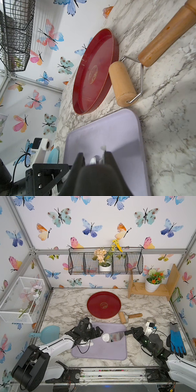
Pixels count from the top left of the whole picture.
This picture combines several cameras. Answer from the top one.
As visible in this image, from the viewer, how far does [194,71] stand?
0.493 ft

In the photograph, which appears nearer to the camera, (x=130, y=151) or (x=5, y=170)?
(x=130, y=151)

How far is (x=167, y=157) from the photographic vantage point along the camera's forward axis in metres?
0.15

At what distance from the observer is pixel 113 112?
0.27m

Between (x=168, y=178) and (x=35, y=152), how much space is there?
1.013 feet

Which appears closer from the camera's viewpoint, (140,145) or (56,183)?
(140,145)

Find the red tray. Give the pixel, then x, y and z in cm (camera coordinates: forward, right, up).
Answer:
[86,88], at (45.1, -4.7, 3.8)

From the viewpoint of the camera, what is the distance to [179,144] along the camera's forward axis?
0.14 m

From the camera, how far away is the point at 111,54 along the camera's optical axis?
34.5cm

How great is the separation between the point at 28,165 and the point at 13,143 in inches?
6.03

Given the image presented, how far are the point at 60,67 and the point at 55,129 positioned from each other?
42.9cm

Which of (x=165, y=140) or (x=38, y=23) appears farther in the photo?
(x=38, y=23)

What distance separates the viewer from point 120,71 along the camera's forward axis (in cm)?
23.3

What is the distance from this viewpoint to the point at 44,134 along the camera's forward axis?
76.0cm

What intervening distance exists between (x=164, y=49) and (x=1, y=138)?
867 mm

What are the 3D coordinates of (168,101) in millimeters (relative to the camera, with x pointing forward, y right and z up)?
(168, 104, -4)

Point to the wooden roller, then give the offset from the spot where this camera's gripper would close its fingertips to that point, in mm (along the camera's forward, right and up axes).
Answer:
(122, 83), offset (118, 52, 76)

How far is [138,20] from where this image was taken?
0.27m

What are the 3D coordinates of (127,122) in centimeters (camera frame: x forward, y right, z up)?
(22.0, 5.8, -4.6)
